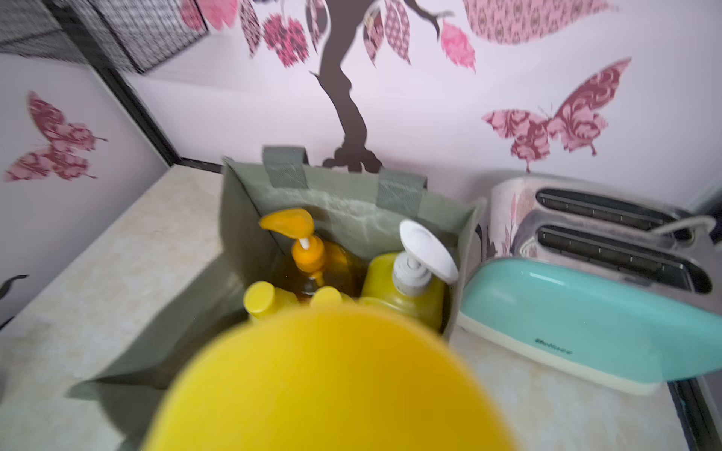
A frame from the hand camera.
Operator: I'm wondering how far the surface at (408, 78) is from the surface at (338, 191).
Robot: around 28.0 cm
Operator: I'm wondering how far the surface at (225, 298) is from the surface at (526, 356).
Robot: around 42.7 cm
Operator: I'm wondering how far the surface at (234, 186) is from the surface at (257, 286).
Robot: around 9.8 cm
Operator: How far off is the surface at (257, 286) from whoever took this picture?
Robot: around 24.4 cm
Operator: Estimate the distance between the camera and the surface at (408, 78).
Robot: around 42.5 cm
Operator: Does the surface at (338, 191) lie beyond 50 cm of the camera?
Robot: no
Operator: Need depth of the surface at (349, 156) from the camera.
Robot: around 57.6 cm
